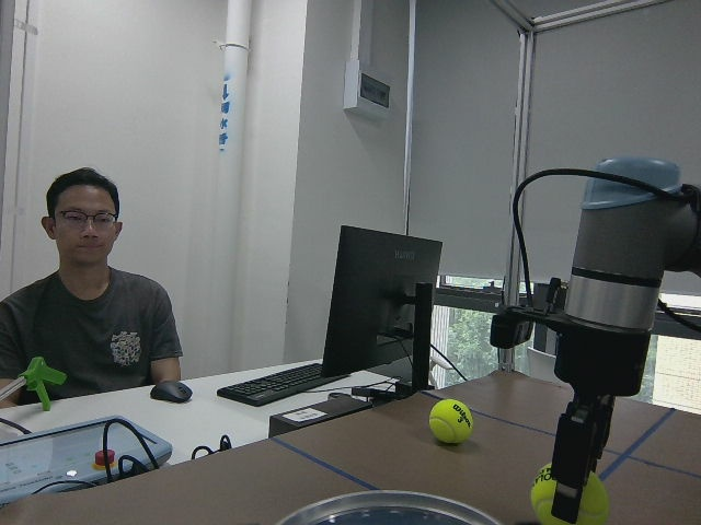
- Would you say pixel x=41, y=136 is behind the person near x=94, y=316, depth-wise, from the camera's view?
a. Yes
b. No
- a
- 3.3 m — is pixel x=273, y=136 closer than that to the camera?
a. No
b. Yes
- b
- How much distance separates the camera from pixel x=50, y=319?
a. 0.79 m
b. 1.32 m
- b
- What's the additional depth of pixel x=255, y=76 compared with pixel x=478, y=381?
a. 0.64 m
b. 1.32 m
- b
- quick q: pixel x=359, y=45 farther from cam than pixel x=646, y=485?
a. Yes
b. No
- a
